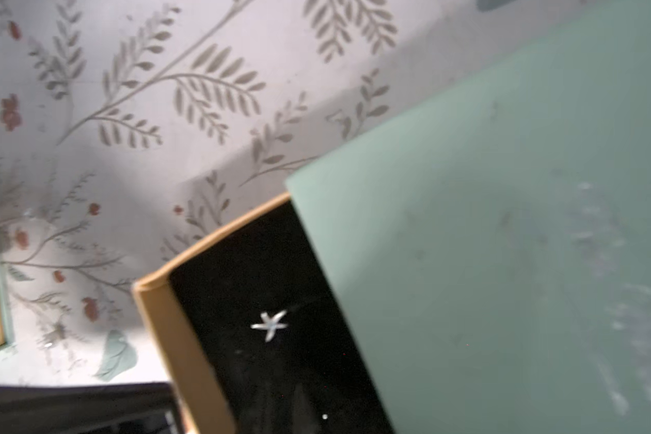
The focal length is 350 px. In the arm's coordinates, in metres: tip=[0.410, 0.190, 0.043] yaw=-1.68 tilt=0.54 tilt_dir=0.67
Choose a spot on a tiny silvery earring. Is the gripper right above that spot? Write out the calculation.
Tiny silvery earring: at (270, 324)
Going straight down, the gripper lands at: (314, 364)
Error right in the image ~ -0.016 m
Error up in the image ~ 0.011 m
Image right, in the arm's axes = (cos(yaw), sin(yaw)) = (cos(-1.68), sin(-1.68)) = (-0.109, -0.994)
Image up, in the arm's axes = (-sin(yaw), cos(yaw)) = (0.994, -0.109)
Move = error right * image right + error up * image up = -0.016 * (-0.109, -0.994) + 0.011 * (0.994, -0.109) = (0.013, 0.015) m
Target = tip + move = (0.410, 0.190) + (0.013, 0.015) = (0.423, 0.205) m
Length of the move = sqrt(0.013**2 + 0.015**2) = 0.01985 m
Lined up (within 0.02 m)? 0.01985 < 0.02, so yes
